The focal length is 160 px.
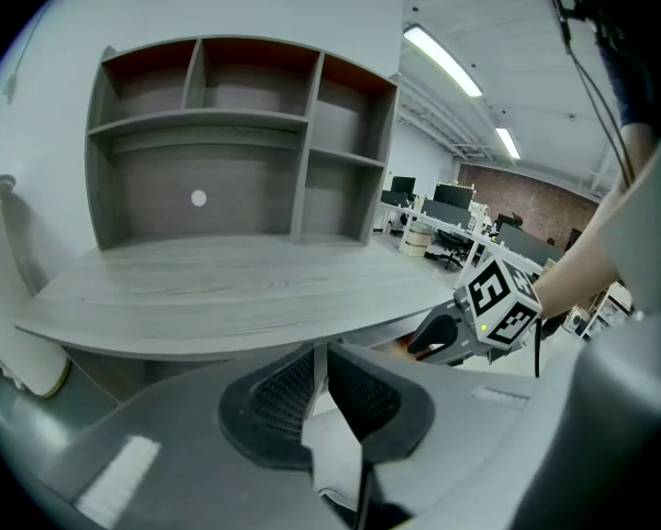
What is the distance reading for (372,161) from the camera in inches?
16.99

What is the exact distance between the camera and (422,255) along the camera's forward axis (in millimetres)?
2923

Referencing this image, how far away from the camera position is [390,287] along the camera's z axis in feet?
1.11

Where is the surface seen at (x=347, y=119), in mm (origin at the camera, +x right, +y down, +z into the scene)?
(63, -491, 448)

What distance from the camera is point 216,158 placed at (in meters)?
0.37

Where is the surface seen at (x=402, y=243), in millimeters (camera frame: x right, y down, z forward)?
(1338, -395, 2935)

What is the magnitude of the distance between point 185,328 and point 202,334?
0.03 m

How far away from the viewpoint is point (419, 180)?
378.4 cm

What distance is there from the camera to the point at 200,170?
36.5 cm

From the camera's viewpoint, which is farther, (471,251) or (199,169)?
(471,251)

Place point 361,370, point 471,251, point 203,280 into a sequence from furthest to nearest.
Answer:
point 471,251 > point 203,280 > point 361,370

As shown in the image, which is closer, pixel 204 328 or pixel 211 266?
pixel 204 328

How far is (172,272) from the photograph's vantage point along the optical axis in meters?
0.25

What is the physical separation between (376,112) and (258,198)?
0.50 metres

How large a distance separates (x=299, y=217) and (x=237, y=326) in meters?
0.34

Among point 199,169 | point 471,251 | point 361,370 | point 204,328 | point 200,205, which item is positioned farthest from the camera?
point 471,251

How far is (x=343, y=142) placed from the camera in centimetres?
48.6

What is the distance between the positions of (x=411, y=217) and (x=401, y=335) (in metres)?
2.81

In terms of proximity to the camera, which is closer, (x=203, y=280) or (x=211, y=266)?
(x=203, y=280)

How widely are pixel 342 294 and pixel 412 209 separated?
293.3 centimetres

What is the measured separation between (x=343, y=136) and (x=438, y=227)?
88.82 inches

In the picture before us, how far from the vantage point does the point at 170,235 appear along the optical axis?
39.4 cm

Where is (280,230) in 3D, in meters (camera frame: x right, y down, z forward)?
(-0.173, -0.121, 0.551)
